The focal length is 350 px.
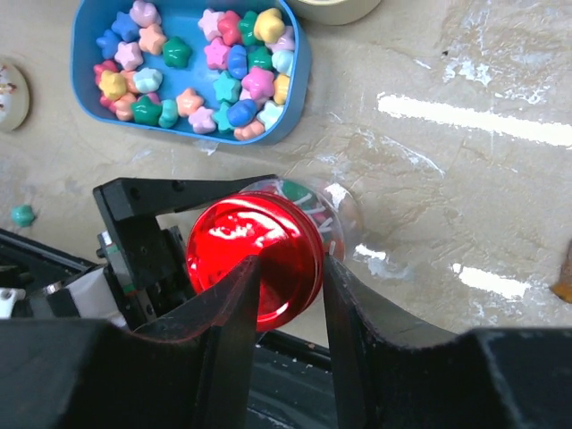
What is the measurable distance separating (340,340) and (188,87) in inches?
10.35

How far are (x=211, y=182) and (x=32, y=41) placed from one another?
27.4 centimetres

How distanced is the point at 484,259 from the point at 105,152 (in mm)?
338

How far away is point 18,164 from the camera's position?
0.369m

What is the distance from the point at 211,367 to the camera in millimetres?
61

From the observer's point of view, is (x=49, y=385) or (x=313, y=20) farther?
(x=313, y=20)

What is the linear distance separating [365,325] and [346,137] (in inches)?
8.02

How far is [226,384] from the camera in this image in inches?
2.91

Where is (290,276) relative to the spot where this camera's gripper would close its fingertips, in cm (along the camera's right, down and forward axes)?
(0.0, 0.7, 0.4)

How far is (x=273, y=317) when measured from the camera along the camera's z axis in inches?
6.31

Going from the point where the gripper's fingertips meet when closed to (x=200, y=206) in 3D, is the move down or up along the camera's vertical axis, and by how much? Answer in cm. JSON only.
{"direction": "up", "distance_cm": 2.7}

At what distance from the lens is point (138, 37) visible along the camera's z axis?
11.56 inches

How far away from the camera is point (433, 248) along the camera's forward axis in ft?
0.834

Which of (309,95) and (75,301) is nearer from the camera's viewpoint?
(75,301)

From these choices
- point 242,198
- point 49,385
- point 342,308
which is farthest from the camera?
point 242,198

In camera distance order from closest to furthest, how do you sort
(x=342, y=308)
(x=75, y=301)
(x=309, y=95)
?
(x=342, y=308)
(x=75, y=301)
(x=309, y=95)

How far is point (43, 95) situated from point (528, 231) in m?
0.442

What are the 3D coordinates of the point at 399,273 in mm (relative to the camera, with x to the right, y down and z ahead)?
(80, 40, 264)

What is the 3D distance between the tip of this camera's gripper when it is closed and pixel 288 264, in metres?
0.003

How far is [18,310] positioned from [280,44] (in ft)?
0.808

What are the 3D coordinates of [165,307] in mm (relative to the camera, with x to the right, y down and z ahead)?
(-82, 56, 225)

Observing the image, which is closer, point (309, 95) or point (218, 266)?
point (218, 266)

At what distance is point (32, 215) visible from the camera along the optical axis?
14.54 inches

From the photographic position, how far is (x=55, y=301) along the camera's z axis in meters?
0.186

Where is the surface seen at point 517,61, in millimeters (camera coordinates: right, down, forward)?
(144, -102, 223)

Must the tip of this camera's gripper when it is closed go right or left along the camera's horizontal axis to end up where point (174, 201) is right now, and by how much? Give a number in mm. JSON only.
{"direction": "left", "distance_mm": 69}

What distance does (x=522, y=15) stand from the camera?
0.219m
